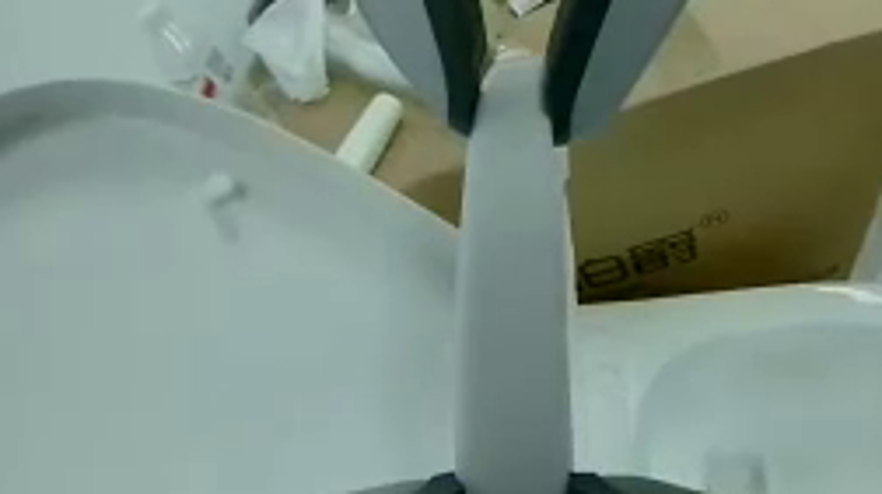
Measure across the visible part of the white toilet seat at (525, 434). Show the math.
Physical size ≈ 2.5 cm
Edges: (457, 437), (573, 433)
Size in the image = sqrt((573 - 457)^2 + (437 - 433)^2) = 116 px
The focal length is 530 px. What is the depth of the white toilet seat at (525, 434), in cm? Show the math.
Distance from the camera = focal length * physical size / size in the image = 530 * 2.5 / 116 = 11.4 cm
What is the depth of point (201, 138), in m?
0.31
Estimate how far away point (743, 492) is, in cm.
64.0
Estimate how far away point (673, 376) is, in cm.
54.2
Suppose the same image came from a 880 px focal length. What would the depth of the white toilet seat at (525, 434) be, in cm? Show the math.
Distance from the camera = focal length * physical size / size in the image = 880 * 2.5 / 116 = 19.0 cm
